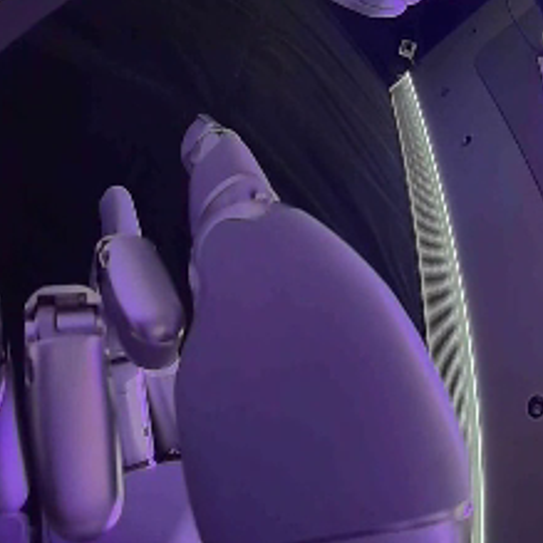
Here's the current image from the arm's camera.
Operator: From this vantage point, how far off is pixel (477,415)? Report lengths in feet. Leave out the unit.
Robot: 4.0
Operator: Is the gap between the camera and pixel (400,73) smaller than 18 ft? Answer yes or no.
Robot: Yes.
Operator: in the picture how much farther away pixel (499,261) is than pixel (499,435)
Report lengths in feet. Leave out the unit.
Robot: 0.9
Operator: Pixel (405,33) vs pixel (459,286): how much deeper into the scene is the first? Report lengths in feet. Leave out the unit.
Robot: 2.8
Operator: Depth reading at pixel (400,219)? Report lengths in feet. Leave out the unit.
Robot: 5.6
